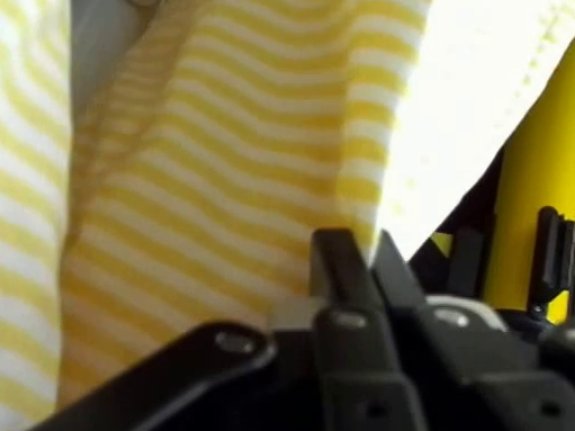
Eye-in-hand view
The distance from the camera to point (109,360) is 16.1 cm.
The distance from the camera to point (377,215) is 16.2 cm.
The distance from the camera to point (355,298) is 13.8 cm.
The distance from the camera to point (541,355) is 12.6 cm.
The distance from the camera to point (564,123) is 73.2 cm.
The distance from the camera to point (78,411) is 10.4 cm.
